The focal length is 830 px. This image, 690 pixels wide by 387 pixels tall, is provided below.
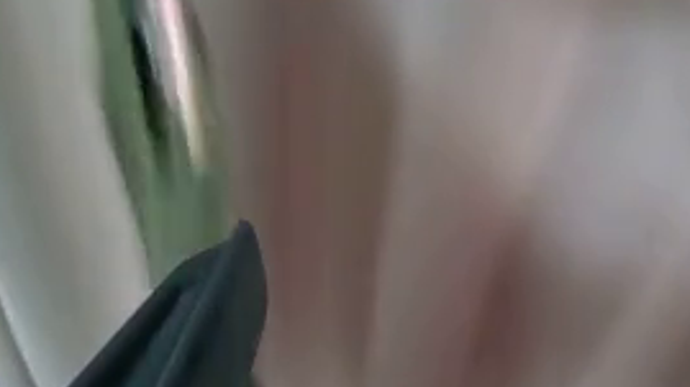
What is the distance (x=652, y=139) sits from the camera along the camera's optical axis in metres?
0.578

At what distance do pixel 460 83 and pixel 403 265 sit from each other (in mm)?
220

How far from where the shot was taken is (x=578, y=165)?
0.619 meters

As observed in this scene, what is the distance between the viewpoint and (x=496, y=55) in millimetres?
565

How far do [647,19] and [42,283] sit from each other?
631 millimetres

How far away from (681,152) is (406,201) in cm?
22.6

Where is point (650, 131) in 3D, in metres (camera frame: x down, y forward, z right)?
(-0.046, 0.574, 0.217)

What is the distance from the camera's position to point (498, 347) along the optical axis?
0.814 m

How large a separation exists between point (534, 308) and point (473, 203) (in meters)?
0.145

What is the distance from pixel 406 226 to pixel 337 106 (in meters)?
0.138

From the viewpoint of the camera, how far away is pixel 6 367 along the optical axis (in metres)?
1.028

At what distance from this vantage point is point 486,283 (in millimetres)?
747

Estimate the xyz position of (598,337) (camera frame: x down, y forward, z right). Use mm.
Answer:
(135, 758, 241)

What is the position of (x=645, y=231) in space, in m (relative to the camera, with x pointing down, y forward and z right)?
(0.029, 0.645, 0.242)

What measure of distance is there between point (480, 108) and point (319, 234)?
210mm

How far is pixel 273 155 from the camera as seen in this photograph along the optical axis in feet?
2.216

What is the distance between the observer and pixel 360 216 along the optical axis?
718 mm

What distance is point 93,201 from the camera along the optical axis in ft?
2.562
